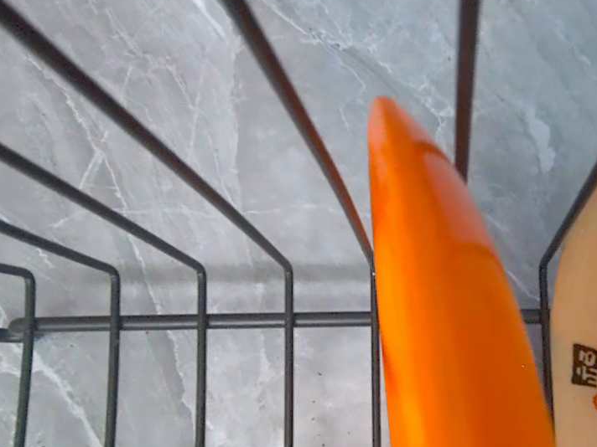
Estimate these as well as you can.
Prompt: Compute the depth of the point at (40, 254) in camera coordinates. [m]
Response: 0.231 m

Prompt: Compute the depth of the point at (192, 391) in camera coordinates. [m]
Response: 0.204 m

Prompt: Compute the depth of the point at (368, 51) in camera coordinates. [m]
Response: 0.225 m

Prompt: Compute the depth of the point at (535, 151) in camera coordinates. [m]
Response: 0.198 m

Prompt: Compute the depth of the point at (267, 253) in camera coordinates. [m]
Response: 0.212 m

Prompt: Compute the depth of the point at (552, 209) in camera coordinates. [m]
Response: 0.191 m

